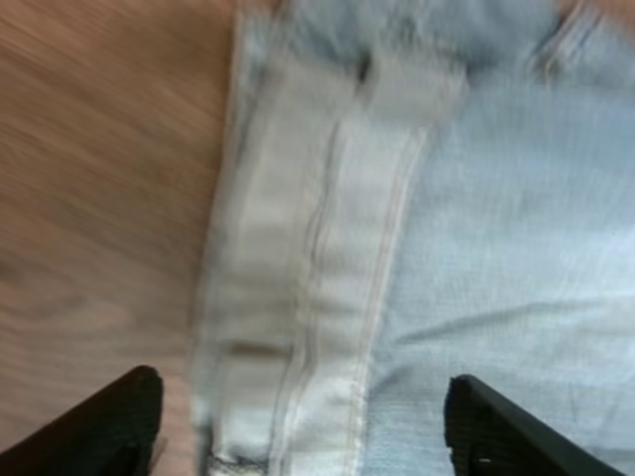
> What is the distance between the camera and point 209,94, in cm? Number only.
18.3
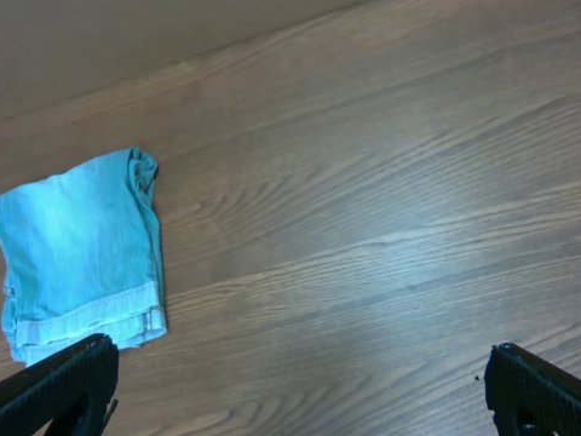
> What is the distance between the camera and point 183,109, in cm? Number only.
63.1
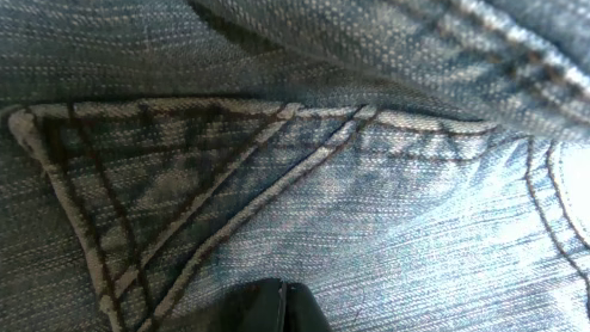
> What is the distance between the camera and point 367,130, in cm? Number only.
9.8
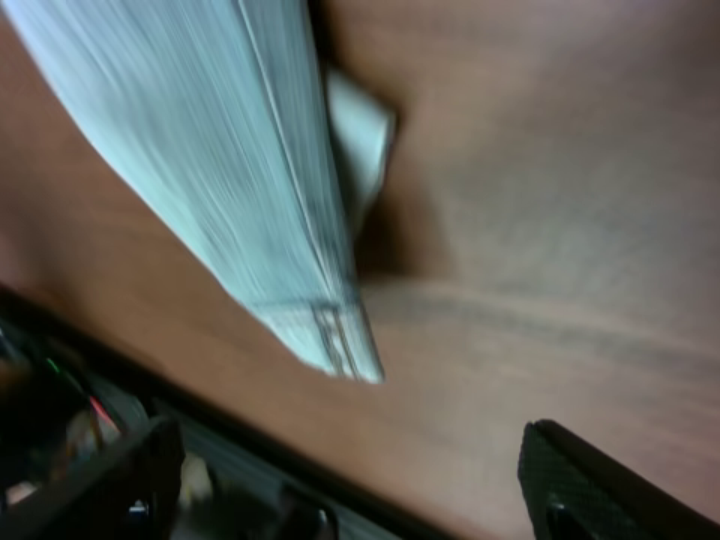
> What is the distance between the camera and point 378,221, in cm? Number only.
20.8
